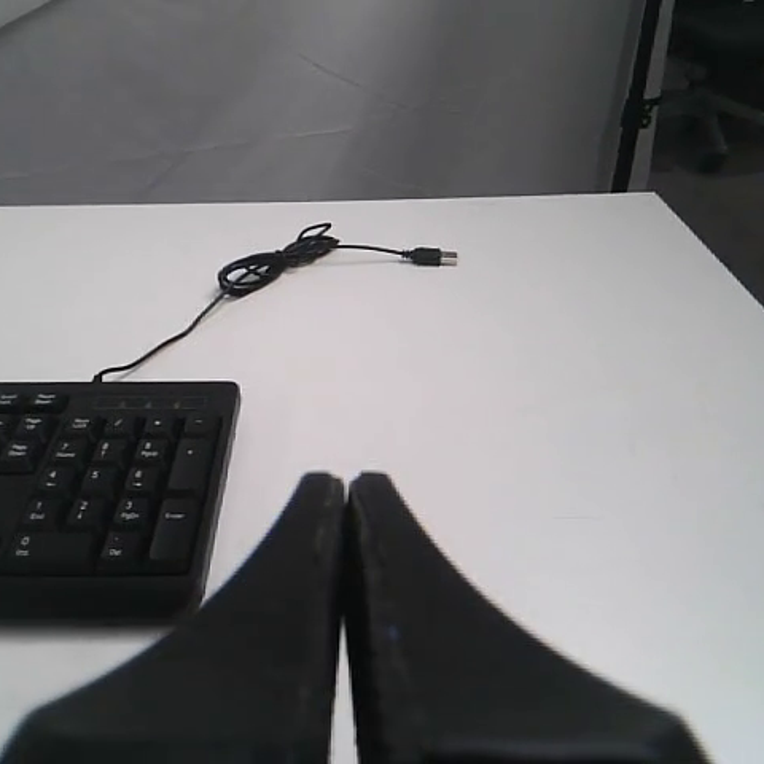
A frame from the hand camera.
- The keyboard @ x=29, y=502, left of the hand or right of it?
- left
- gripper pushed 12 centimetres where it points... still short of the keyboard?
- yes
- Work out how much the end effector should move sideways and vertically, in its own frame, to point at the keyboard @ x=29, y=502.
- left: 12.2 centimetres, down: 9.4 centimetres
